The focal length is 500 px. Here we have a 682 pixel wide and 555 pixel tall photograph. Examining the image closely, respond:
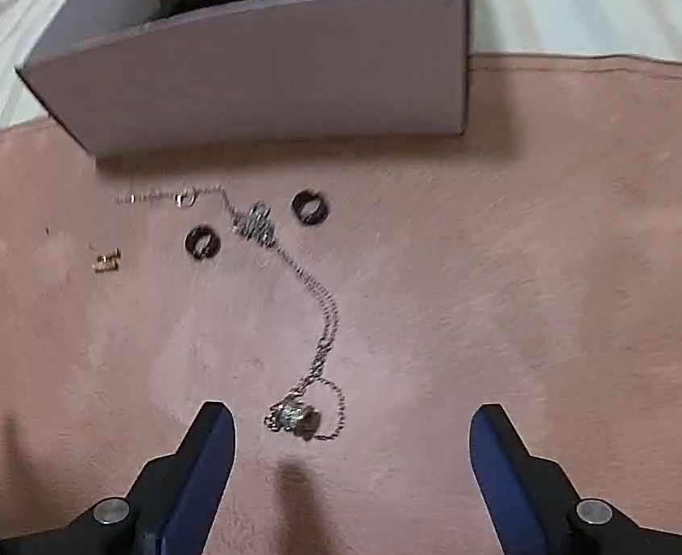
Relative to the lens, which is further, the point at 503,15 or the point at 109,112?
the point at 503,15

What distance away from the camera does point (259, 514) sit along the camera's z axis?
0.475 ft

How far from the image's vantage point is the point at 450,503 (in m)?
0.137

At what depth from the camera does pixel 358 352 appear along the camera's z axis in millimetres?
163

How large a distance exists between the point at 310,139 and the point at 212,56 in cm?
5.8

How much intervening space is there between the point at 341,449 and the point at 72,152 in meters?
0.210

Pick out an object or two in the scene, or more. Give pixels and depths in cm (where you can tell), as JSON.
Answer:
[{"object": "open white cardboard box", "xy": [267, 69], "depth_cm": 17.1}, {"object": "short thin chain", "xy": [162, 198]}, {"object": "silver chain necklace", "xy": [330, 319]}]

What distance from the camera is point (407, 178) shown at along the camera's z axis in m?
0.189

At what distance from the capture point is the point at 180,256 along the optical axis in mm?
193

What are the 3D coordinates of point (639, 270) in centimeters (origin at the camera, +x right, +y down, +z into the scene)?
(10.7, -0.3, 15.6)

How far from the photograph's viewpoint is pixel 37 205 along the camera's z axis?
0.225 m

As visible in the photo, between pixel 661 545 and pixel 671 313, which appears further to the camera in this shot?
pixel 671 313

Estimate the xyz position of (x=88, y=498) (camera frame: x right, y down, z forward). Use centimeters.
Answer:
(-9.5, 8.1, 15.5)

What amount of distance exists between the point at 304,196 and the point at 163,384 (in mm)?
89

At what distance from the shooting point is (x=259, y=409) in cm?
16.0

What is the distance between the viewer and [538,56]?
0.682 ft

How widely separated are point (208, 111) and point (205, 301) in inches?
3.07
